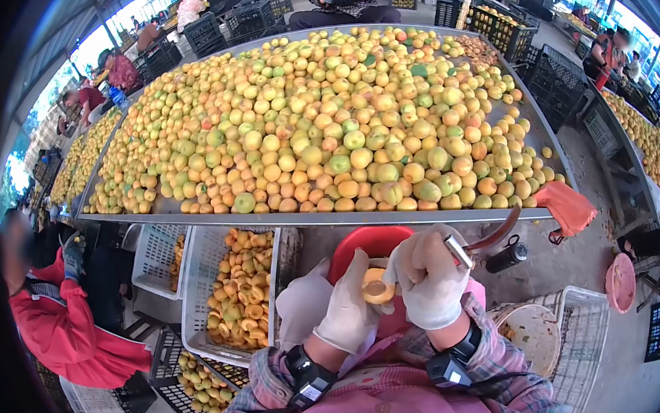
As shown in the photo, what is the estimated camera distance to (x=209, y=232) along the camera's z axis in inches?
32.77

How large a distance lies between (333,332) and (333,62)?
0.715m

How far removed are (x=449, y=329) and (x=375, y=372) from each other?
198 millimetres

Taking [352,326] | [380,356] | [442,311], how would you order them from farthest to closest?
[380,356] > [352,326] > [442,311]

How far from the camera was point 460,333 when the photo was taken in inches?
8.02

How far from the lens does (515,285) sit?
2.350ft

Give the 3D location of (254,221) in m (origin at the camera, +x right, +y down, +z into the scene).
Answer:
(-0.171, 0.033, 0.515)

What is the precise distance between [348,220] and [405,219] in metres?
0.116

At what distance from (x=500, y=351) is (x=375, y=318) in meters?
0.187

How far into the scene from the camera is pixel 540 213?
410 mm

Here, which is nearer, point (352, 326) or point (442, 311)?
point (442, 311)

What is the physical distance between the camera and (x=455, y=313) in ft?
0.662

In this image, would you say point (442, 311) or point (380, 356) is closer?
point (442, 311)

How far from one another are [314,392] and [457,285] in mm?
197

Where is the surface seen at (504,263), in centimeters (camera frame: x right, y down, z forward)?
(59.5, 19.8, 63.8)

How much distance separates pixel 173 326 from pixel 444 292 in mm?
908

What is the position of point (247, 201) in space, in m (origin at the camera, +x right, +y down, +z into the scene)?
(-0.194, -0.013, 0.536)

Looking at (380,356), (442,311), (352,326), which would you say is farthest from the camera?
(380,356)

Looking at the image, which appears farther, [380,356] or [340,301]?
[380,356]

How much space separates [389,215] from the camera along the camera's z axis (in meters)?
0.470

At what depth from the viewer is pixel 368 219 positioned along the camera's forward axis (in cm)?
47.6

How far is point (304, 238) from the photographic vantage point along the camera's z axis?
0.959 metres

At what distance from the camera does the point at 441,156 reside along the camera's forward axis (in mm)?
480
